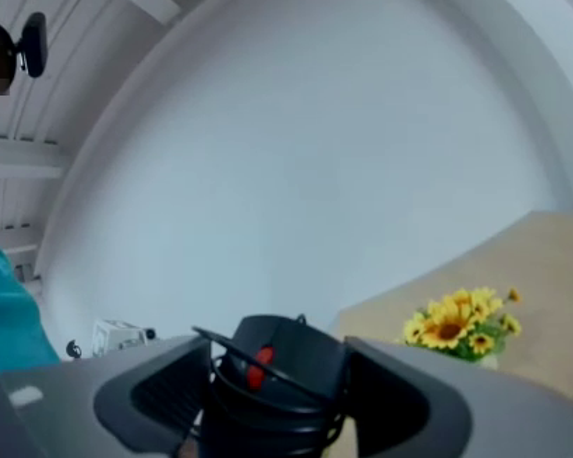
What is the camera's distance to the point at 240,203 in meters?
1.01

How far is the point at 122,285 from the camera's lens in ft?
4.59

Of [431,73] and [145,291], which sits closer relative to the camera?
[431,73]

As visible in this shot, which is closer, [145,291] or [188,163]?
[188,163]

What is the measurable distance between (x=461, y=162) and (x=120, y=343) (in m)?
1.15

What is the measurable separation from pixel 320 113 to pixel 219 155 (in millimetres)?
527

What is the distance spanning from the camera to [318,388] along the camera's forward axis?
0.08 metres

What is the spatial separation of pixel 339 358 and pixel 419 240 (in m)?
0.86

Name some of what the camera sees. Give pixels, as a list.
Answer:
- black mouse (268, 427)

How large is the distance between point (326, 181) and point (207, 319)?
1.03 metres

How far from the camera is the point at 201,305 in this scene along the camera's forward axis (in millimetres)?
1160

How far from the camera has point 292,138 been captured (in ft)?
2.96

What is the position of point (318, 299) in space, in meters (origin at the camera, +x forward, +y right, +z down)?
(0.941, 0.148, 0.326)

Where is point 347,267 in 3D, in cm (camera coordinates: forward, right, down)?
(88.7, 26.4, 16.5)

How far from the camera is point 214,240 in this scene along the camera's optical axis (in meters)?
1.08

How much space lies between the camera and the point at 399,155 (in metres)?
0.78

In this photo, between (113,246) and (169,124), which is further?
(113,246)

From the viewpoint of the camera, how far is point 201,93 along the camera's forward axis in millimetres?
1021
